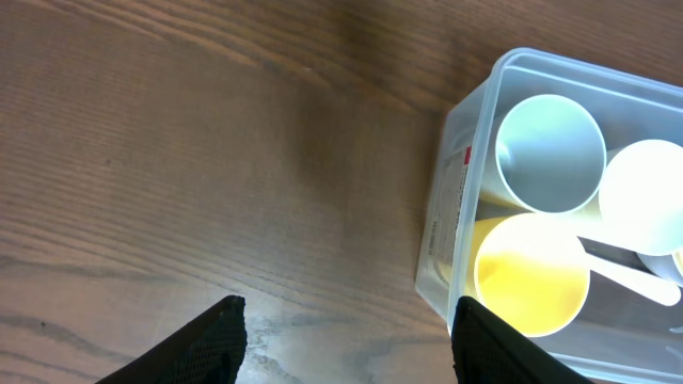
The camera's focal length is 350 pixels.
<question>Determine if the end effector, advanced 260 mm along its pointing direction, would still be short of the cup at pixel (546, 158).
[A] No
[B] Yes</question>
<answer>[A]</answer>
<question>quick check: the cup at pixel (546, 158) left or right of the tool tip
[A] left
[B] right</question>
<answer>[B]</answer>
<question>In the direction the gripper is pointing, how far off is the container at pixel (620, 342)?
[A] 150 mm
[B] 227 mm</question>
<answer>[A]</answer>
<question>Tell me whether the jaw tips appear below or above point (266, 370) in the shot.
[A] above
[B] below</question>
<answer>[A]</answer>
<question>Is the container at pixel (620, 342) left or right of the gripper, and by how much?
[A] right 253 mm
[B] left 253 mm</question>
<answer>[A]</answer>
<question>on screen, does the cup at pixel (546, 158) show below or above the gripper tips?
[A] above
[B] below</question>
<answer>[A]</answer>
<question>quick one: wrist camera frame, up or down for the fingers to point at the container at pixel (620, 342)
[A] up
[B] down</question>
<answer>[B]</answer>
